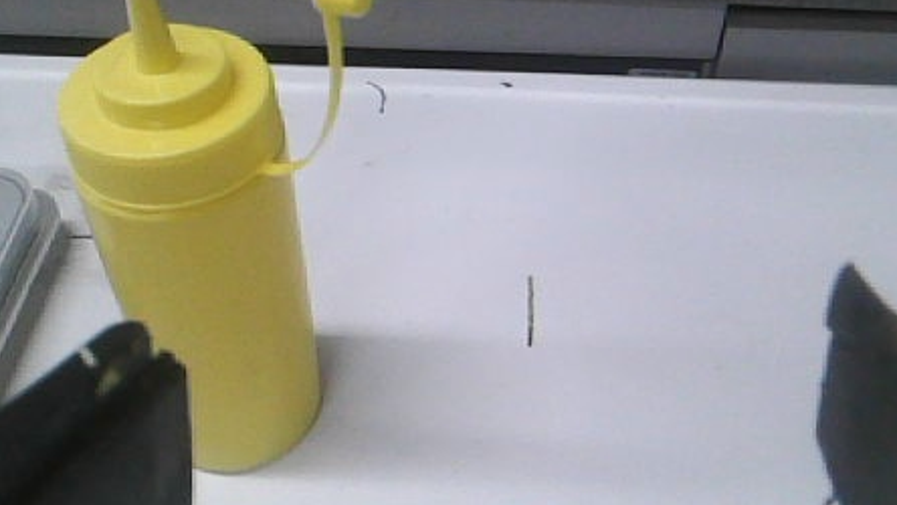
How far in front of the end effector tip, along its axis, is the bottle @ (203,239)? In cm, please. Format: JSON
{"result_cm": 15.9}

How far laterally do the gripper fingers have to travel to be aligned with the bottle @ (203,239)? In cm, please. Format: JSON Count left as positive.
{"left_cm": 8.4}

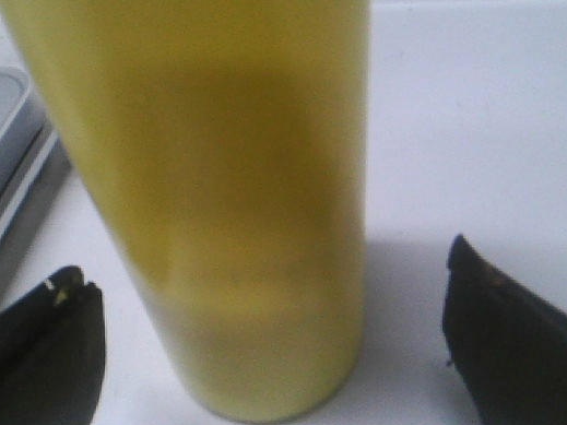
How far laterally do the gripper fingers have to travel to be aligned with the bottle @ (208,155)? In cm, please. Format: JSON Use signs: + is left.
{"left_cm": 1.1}

